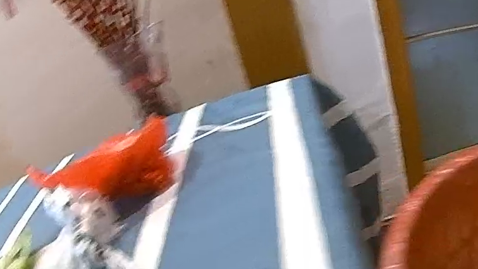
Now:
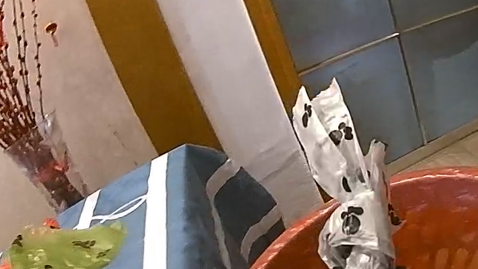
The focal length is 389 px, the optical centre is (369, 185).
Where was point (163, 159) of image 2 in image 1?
[282, 84]
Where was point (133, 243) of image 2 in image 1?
[257, 154]
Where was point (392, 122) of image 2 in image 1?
[475, 109]
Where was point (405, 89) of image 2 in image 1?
out of view
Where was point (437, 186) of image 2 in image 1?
out of view
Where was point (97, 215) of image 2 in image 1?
[204, 125]
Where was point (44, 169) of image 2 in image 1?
[139, 77]
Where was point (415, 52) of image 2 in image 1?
out of view
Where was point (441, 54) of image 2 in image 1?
out of view
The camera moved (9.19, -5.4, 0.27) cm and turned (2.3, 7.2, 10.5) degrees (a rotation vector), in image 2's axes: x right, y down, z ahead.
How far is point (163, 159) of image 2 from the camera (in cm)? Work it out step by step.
In image 1: (282, 84)
Lens distortion: too large to triangulate
Estimated depth ≈ 51.2 cm
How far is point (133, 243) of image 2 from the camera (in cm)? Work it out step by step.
In image 1: (257, 154)
Lens distortion: too large to triangulate
Estimated depth ≈ 35.0 cm
